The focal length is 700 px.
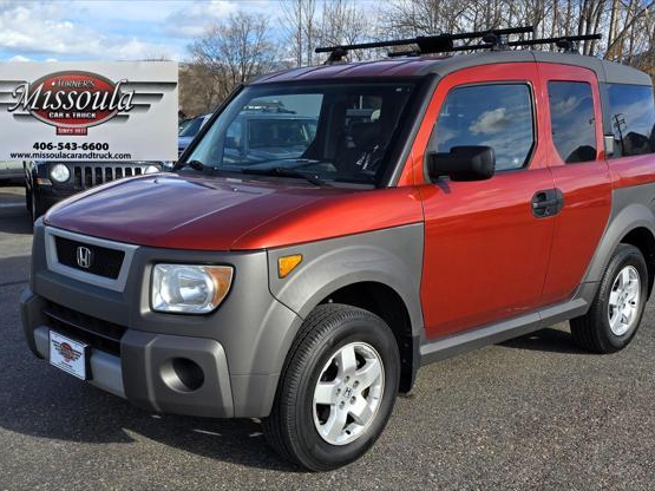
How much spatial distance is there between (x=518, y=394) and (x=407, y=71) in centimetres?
204

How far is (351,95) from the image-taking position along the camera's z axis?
3923 millimetres

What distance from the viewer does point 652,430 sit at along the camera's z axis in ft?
12.4

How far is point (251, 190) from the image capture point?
11.3 feet

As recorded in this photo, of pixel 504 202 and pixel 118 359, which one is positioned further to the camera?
pixel 504 202

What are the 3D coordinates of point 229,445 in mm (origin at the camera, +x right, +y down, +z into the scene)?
(-495, 1011, 3539)

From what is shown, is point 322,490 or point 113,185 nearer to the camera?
point 322,490

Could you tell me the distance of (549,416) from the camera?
394 cm

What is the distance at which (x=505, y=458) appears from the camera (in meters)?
3.44

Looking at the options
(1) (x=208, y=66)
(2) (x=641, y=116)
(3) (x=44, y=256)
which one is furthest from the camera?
(1) (x=208, y=66)

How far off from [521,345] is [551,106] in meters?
1.84

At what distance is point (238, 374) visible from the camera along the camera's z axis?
2.89 metres

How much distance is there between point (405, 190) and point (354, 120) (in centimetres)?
59

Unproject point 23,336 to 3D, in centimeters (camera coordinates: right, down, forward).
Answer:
(-221, 67, 511)

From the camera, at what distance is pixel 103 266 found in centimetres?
316

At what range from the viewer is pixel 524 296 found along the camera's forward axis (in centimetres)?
412

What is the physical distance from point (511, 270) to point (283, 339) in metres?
1.61

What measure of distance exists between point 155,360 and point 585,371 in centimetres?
306

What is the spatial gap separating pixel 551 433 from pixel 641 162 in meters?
2.27

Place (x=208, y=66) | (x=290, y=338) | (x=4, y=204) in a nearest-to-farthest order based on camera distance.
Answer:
(x=290, y=338) → (x=4, y=204) → (x=208, y=66)

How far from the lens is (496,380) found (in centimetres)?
446

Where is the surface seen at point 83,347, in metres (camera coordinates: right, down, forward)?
(-1.11, 0.46, 3.18)

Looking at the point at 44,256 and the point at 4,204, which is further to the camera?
the point at 4,204
